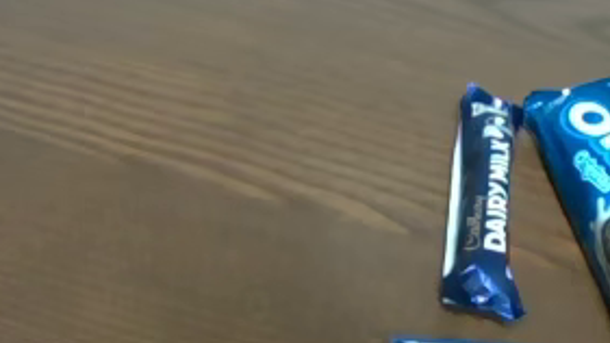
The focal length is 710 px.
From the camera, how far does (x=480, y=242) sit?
288 mm

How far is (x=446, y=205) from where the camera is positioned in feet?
1.118

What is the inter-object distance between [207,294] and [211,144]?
0.305 feet

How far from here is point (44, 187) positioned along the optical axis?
33.5 cm

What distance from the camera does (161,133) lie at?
369 millimetres

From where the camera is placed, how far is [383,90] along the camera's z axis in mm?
410

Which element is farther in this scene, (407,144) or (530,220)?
(407,144)

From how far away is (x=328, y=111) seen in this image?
1.282ft

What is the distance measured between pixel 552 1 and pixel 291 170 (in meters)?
0.283

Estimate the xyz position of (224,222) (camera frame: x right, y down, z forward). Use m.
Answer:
(-0.034, 0.023, 0.325)

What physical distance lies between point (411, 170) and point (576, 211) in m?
0.086

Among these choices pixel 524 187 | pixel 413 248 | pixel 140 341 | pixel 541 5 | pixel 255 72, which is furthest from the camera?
pixel 541 5

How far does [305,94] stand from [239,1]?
106 millimetres

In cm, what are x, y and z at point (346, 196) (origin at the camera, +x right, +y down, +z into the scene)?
(2.1, 1.2, 34.3)

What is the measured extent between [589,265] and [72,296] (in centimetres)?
22.2

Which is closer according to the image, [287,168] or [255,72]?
[287,168]

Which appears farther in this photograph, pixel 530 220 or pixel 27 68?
pixel 27 68

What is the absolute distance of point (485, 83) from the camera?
1.388ft

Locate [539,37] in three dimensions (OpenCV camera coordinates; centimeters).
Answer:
(16.3, -9.4, 47.3)

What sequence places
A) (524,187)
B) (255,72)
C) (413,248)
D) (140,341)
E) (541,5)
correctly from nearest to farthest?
(140,341), (413,248), (524,187), (255,72), (541,5)

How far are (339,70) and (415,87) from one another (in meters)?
0.046

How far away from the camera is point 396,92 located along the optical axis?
40.9 centimetres

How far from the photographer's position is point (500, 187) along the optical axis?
0.308 metres
